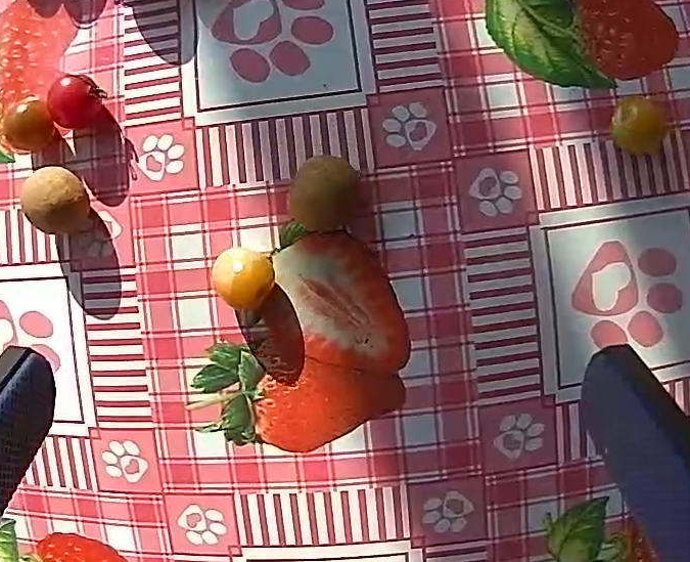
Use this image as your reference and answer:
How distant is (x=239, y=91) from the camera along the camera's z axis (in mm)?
229

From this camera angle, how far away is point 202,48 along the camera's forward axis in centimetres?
22.9

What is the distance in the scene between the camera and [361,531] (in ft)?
0.755

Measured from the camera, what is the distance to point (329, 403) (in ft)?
0.753

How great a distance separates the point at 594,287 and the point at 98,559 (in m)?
0.228

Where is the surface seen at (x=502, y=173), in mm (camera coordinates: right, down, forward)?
(58, -38, 224)

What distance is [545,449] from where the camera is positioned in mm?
225

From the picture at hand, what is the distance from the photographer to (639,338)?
22.2cm

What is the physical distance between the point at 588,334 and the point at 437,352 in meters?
0.058

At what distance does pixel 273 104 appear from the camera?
228mm

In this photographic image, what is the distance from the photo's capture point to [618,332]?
0.223m

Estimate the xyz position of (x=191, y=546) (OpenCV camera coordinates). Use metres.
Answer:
(-0.060, 0.109, 0.234)

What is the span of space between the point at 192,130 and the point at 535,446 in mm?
177

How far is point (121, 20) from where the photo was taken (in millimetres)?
232

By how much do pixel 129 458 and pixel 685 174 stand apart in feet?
0.802

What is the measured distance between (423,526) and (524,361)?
0.241ft

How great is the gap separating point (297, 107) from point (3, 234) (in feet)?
0.443

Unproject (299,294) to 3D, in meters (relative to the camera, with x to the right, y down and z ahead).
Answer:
(-0.017, 0.005, 0.230)
